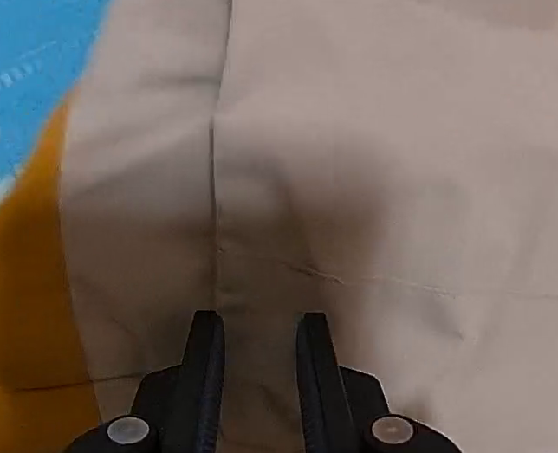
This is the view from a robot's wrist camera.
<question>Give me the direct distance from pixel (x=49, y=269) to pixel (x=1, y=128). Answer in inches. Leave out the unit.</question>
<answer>2.1</answer>
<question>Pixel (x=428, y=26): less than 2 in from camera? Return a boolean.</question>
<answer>False</answer>
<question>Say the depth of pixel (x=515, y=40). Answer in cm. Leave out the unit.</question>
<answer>13.1</answer>
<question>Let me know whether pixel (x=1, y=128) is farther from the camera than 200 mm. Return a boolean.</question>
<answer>False</answer>
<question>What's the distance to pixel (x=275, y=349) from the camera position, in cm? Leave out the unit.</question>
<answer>11.9</answer>
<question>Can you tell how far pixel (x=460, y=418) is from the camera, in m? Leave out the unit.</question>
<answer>0.127</answer>
